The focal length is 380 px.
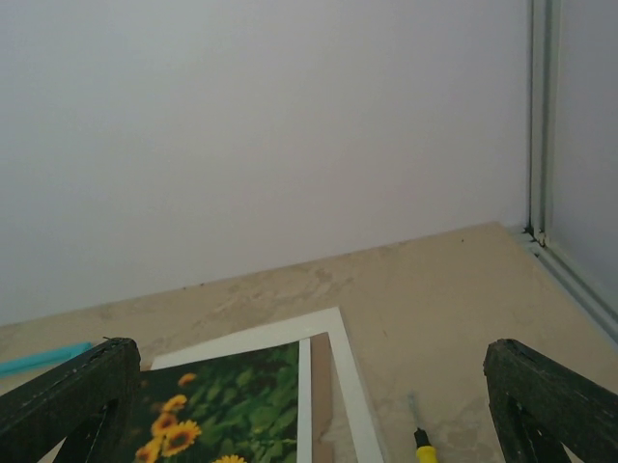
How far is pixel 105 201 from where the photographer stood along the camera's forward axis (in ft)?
2.245

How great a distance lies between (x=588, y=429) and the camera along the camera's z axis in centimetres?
6.0

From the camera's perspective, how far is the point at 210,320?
0.653 meters

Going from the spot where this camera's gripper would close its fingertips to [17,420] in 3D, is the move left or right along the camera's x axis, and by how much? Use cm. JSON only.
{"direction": "left", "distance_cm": 4.6}

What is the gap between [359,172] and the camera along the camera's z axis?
2.131 ft

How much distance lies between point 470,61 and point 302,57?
0.250 metres

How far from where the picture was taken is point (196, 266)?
0.754 metres

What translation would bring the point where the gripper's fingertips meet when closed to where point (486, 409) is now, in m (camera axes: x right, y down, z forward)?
(0.185, 0.156, 0.297)

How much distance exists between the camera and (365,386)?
1.490 feet

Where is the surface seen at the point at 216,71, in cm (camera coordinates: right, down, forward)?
(-14.0, -23.9, 57.0)

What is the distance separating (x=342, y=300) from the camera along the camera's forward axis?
0.607 m

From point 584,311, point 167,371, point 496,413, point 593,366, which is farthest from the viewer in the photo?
point 167,371

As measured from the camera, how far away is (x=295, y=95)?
0.588 meters

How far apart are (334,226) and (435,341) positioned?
0.946 feet

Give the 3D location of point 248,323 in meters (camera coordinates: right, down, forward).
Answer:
(-0.099, 0.154, 0.617)

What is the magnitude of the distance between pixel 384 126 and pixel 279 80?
0.595ft

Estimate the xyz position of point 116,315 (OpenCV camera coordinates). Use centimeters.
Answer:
(-38.4, 17.2, 74.7)

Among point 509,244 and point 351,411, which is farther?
point 509,244

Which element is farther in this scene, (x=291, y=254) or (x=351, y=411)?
(x=291, y=254)

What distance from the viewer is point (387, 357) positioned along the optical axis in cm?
48.5

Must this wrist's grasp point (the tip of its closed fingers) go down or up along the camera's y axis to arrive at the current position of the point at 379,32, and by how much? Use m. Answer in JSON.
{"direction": "up", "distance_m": 0.317}

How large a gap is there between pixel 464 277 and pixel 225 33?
510 millimetres

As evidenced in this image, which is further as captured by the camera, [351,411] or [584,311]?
[584,311]

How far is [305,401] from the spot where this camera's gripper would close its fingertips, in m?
0.397

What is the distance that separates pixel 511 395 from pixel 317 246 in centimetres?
64.5

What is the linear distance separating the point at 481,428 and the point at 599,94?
0.417 meters

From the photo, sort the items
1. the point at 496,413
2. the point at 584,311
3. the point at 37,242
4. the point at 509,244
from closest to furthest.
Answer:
the point at 496,413 → the point at 584,311 → the point at 509,244 → the point at 37,242
